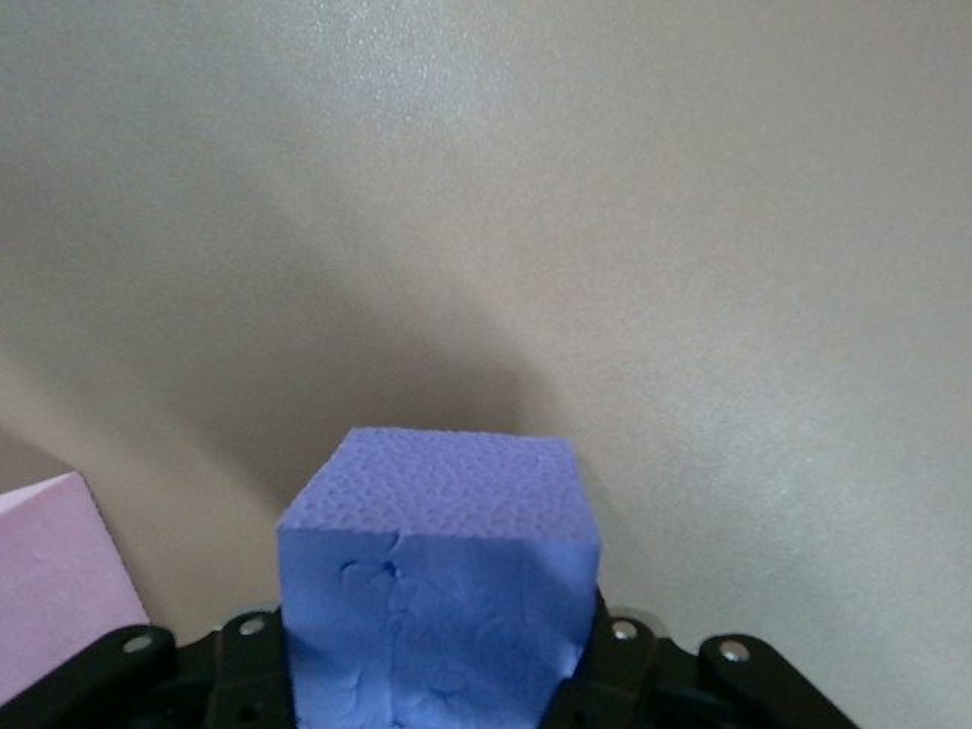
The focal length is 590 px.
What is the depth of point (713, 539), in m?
0.189
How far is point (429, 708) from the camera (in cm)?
11.0
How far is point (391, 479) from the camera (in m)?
0.124
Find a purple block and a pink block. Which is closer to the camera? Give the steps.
Purple block: pixel (441, 553), depth ≈ 10.3 cm
Pink block: pixel (66, 585), depth ≈ 17.3 cm
Compare the depths: 10.3 < 17.3
Closer to the camera: purple block
